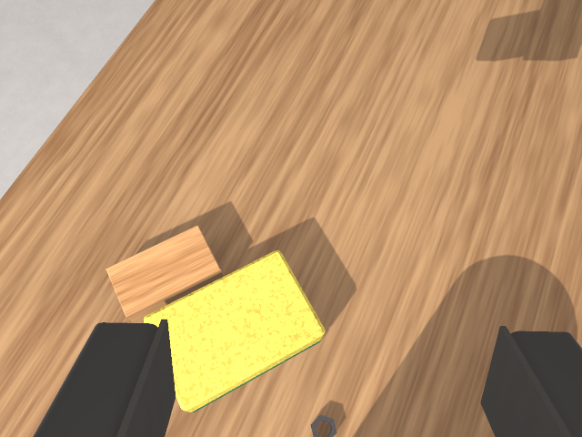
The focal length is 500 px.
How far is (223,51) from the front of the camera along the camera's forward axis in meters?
0.391

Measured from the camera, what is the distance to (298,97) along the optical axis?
375 millimetres

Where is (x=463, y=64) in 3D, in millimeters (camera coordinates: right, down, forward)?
(135, -120, 391)

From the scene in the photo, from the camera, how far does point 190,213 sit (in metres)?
0.336

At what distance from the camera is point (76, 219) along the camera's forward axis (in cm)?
33.2

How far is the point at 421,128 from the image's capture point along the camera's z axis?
367 mm

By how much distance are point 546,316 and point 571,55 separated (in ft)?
0.711

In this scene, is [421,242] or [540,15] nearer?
[421,242]

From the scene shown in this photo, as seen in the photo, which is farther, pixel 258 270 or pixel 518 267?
pixel 518 267

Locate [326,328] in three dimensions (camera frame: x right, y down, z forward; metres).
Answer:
(0.021, 0.067, 0.307)

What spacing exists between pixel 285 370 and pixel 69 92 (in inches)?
55.34

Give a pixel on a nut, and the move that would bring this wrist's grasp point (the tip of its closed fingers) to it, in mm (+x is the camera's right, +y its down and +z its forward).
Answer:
[326,420], offset (11, 81, 170)

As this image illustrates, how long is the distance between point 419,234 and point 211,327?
0.490ft

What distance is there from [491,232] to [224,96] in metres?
0.213

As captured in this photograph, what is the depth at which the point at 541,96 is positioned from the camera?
0.380 m

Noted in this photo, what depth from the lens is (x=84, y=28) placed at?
5.109 feet

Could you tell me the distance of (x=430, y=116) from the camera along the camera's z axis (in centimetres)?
37.1

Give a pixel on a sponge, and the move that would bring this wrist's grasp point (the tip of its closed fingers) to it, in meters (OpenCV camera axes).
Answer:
(236, 330), offset (-0.039, 0.031, 0.170)

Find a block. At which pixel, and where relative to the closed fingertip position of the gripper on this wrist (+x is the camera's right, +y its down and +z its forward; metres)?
(164, 273), offset (-0.084, 0.001, 0.188)

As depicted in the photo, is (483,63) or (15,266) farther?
(483,63)
